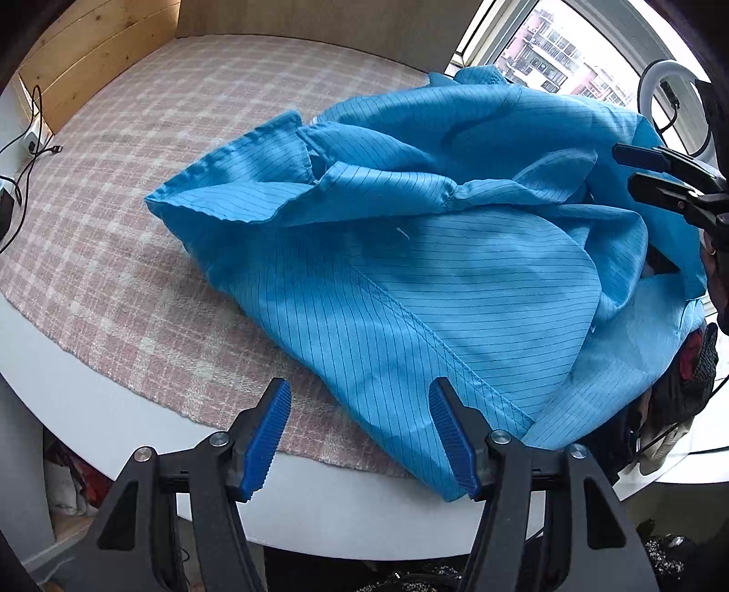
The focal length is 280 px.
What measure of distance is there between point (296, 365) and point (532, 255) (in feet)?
0.562

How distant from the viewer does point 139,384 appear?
144mm

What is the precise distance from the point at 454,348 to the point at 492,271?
56 mm

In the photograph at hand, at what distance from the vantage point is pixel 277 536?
0.140 metres

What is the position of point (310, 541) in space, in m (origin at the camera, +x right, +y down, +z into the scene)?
(-0.036, 0.166, 0.144)

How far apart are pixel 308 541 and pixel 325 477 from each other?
0.055m

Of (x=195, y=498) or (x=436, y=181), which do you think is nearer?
(x=195, y=498)

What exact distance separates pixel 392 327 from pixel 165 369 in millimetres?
153

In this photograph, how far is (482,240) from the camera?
0.165 m

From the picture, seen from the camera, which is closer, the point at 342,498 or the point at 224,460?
the point at 224,460

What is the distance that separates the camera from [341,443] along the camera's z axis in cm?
17.1

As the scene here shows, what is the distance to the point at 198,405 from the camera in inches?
6.02

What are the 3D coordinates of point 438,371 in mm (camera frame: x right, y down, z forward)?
(42, 35, 147)

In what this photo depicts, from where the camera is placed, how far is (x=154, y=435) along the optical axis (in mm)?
139

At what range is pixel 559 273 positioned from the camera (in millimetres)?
153

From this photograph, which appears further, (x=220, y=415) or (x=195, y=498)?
(x=220, y=415)

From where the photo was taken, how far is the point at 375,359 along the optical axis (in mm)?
148
